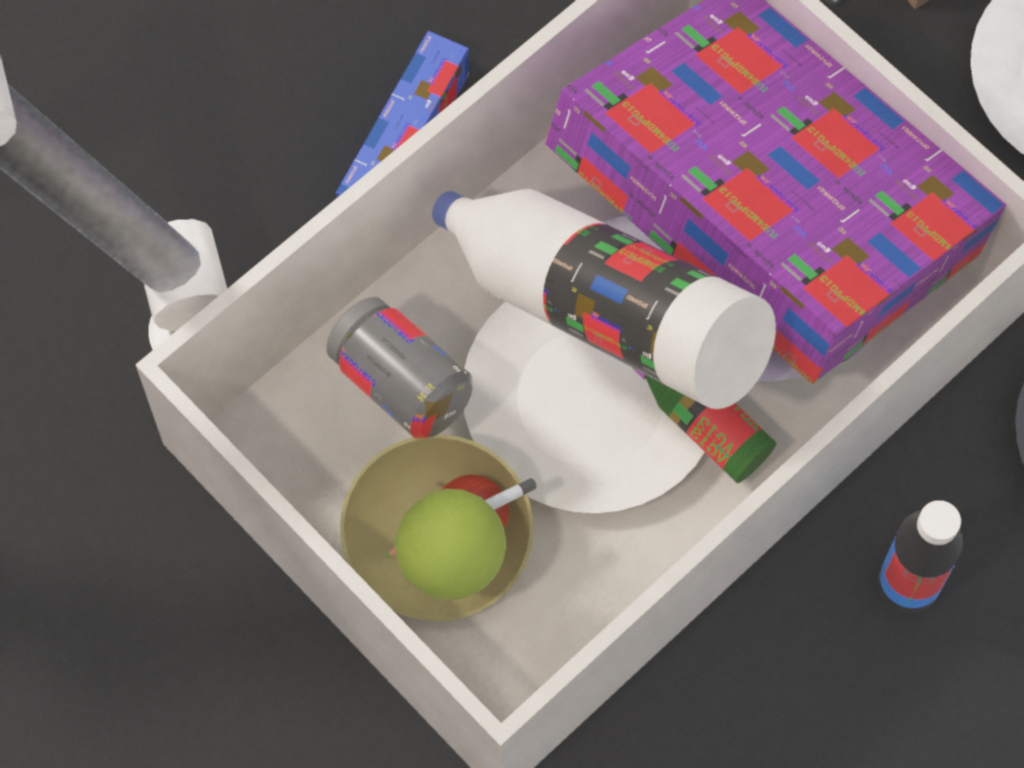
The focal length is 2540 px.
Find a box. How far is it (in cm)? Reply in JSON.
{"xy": [774, 175], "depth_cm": 195.8}
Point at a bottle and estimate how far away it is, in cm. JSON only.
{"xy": [716, 430], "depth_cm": 200.0}
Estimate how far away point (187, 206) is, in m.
2.144
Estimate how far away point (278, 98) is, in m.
2.183
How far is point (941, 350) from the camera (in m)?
1.954
